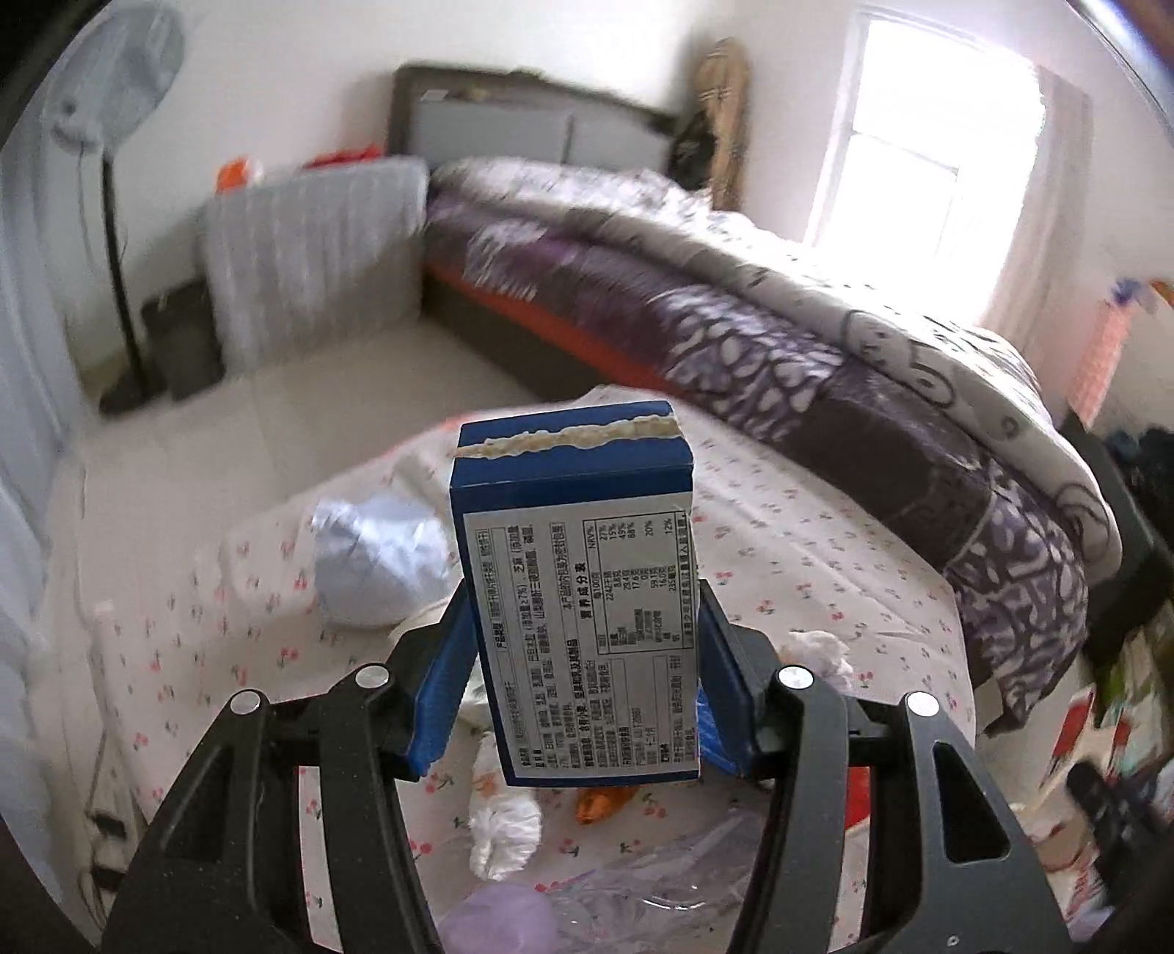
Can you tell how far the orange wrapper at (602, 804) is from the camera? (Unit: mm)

202 millimeters

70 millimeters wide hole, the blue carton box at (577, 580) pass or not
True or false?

true

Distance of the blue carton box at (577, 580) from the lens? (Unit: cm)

10.4 centimeters

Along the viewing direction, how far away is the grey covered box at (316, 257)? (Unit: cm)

94.2 centimeters

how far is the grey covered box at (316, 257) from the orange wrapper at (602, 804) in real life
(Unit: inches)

50.9 inches

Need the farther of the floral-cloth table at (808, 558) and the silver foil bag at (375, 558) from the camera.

the floral-cloth table

